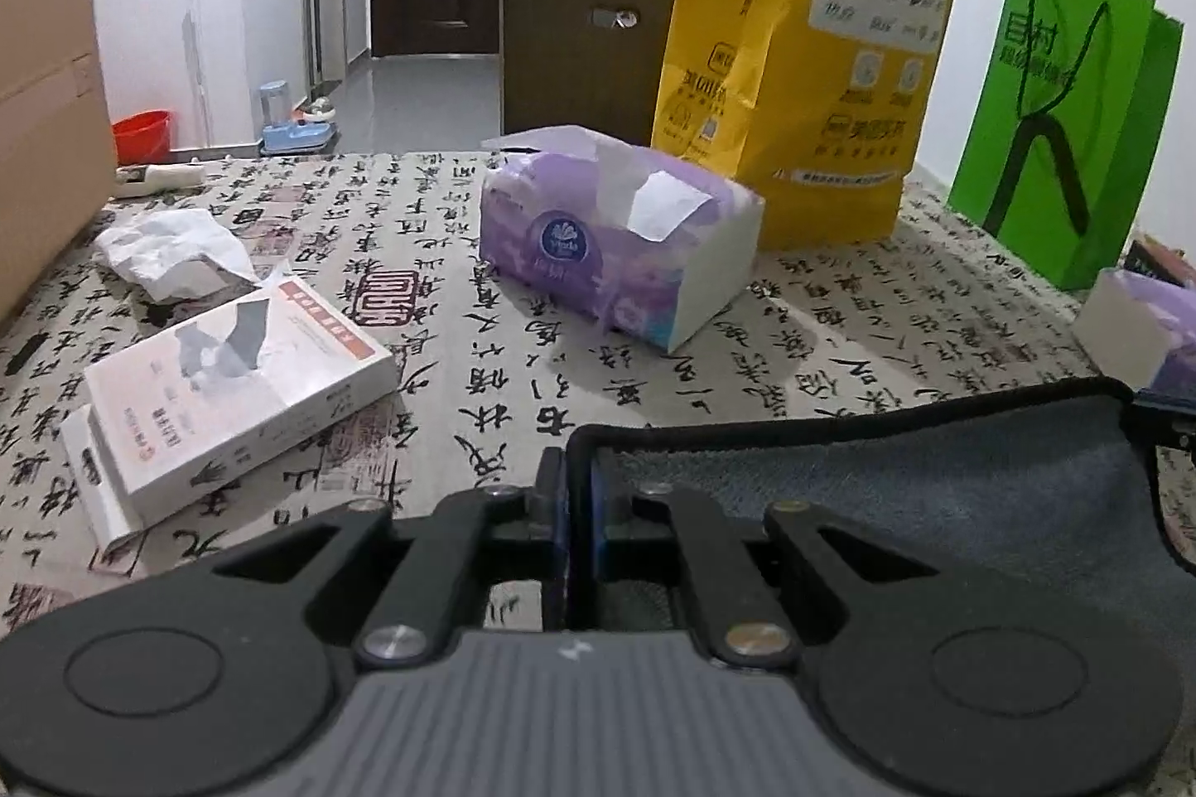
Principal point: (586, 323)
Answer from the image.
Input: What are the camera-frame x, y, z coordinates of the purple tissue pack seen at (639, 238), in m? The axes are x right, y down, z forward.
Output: (0.027, -0.032, 0.275)
